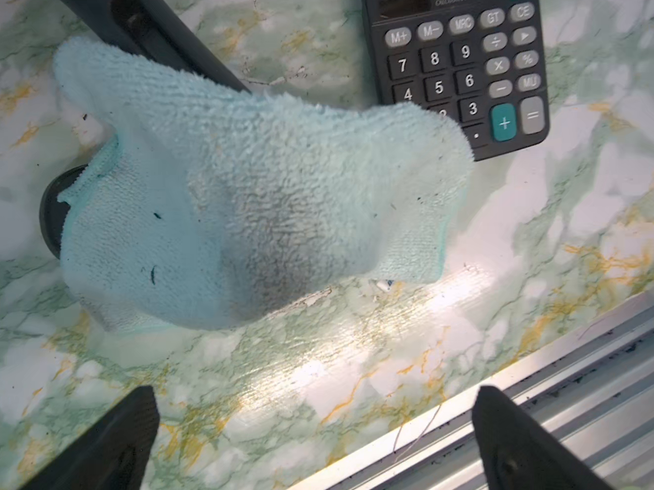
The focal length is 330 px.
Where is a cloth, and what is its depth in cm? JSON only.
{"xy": [241, 198], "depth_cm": 9.4}
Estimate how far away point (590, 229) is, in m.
0.248
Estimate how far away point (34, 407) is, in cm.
20.6
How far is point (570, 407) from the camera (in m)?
0.247
